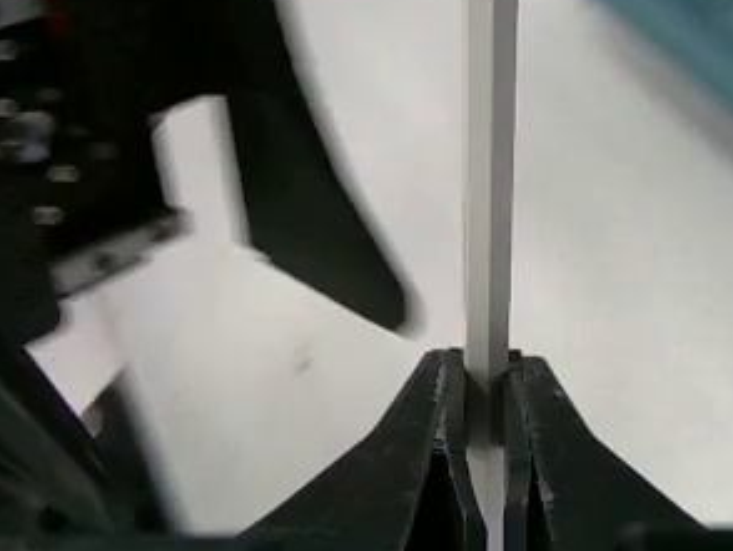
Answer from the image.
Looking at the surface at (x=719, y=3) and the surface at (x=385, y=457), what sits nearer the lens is the surface at (x=385, y=457).
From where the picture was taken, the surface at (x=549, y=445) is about 0.102 metres away.
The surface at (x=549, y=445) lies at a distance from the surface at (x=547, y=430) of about 0.005 metres.
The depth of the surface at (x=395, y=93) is 0.616 metres.
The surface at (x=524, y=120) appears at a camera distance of 0.532 metres.
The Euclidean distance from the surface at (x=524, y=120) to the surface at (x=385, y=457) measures 0.452 metres.
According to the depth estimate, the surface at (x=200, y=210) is 0.745 metres from the camera.
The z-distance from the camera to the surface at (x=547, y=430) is 0.108 metres.
